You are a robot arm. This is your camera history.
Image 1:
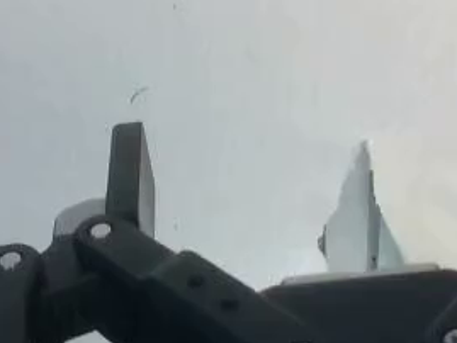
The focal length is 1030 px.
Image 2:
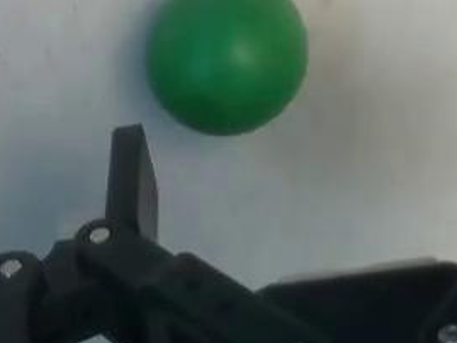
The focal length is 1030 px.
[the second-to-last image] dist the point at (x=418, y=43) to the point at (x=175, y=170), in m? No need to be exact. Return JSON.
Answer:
{"estimate_m": 0.18}
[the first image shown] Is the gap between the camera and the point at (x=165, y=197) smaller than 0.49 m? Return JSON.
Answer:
{"estimate": false}
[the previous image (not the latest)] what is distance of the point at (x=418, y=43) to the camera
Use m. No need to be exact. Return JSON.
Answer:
{"estimate_m": 0.64}
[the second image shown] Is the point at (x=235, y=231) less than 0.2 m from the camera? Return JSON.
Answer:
{"estimate": false}
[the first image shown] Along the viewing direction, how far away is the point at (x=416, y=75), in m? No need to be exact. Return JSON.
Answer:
{"estimate_m": 0.66}
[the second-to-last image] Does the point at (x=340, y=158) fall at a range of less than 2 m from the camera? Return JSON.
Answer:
{"estimate": true}
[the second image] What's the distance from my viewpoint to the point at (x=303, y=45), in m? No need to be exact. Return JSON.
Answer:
{"estimate_m": 0.28}
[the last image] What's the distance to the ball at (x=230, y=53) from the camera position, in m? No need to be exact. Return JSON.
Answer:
{"estimate_m": 0.26}
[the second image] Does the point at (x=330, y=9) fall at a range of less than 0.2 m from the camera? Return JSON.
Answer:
{"estimate": false}
